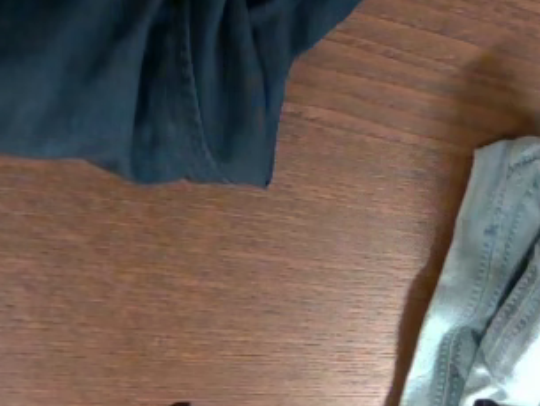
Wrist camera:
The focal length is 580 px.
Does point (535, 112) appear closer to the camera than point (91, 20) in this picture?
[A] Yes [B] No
[B] No
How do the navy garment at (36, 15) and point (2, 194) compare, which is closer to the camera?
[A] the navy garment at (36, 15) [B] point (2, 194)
[A] the navy garment at (36, 15)
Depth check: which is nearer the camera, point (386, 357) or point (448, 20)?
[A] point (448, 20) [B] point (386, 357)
[A] point (448, 20)
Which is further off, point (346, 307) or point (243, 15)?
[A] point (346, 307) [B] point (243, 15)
[A] point (346, 307)
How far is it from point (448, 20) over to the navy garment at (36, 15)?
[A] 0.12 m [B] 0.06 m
[A] 0.12 m
